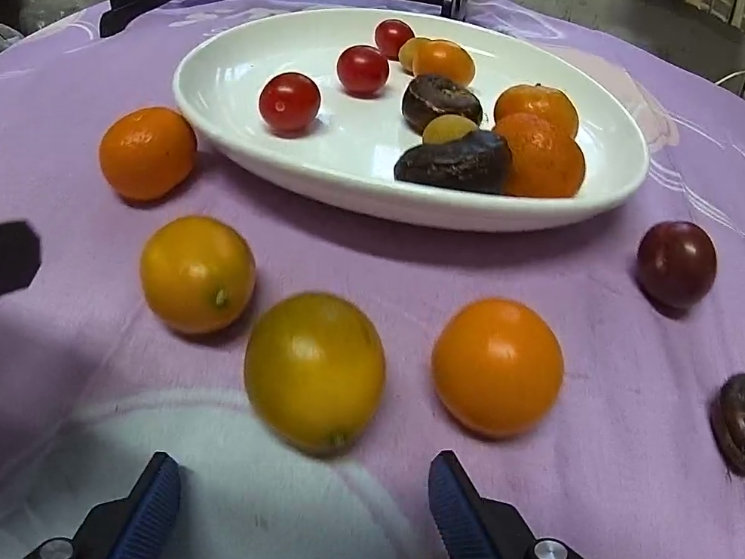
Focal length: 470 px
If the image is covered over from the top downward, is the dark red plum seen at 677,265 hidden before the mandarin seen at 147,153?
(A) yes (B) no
(B)
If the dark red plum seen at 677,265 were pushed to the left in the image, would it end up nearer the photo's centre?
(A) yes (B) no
(A)
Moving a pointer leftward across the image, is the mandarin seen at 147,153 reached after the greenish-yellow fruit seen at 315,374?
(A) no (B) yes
(B)
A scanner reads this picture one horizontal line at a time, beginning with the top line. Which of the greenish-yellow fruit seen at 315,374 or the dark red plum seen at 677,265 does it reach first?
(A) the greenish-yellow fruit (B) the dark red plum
(B)
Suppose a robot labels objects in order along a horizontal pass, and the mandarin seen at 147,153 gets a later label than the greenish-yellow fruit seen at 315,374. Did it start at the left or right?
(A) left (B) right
(B)
